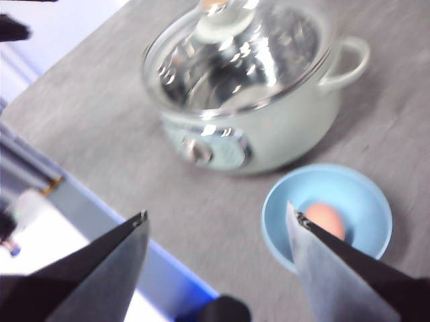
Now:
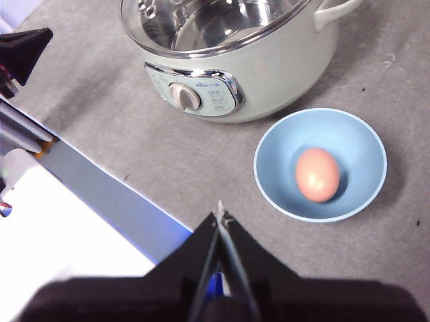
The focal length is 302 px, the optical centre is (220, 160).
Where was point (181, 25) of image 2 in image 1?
[194, 84]
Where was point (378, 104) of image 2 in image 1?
[381, 163]
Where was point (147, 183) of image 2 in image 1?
[156, 230]
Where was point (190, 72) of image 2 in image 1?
[203, 129]
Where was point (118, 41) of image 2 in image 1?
[135, 92]
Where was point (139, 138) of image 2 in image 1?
[150, 185]
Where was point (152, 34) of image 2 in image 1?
[169, 94]
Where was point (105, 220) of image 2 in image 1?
hidden
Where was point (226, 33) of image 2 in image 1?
[236, 91]
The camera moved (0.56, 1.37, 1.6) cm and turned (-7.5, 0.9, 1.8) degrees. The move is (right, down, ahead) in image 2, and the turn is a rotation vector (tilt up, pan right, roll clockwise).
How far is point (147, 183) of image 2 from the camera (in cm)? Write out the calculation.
In image 1: (156, 230)
Lens distortion: small
Without the rotation = (156, 230) rotated by (7.5, -0.9, -1.8) degrees = (154, 192)
Parallax in y = 192 - 183 = 9 px, too small to triangulate
Depth ≈ 40.6 cm
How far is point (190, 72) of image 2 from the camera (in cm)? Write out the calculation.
In image 1: (203, 129)
Lens distortion: small
Without the rotation = (203, 129) rotated by (7.5, -0.9, -1.8) degrees = (196, 89)
Parallax in y = 89 - 72 = 17 px
Pixels from centre = 89 - 160 = -71 px
Depth = (focal length * move down - pixels from centre * move ahead) / parallax = (302 * 1.37 - (-71) * 1.6) / 17 = (413.74 - (-113.6)) / 17 = 527.34 / 17 = 31.0 cm
